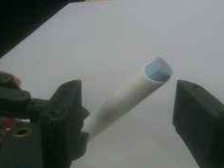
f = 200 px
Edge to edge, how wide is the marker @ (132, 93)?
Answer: Approximately 12mm.
